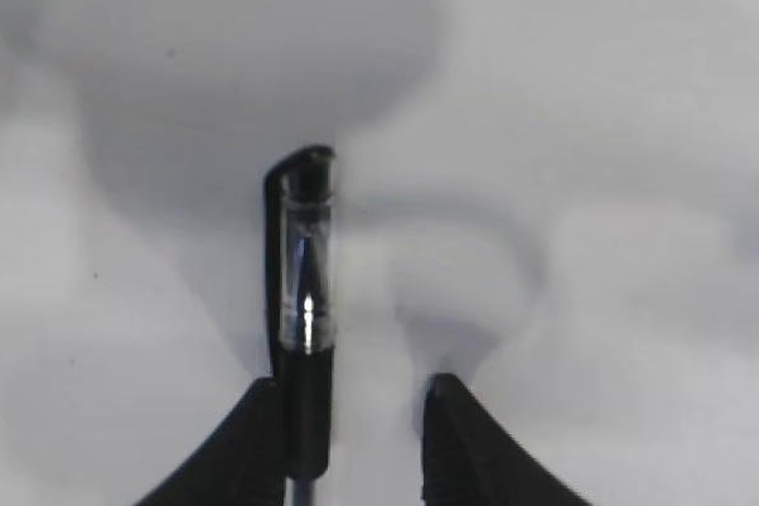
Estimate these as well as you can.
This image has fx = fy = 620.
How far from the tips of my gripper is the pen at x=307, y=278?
Roughly 30 millimetres.
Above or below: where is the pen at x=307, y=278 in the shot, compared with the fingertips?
Above.
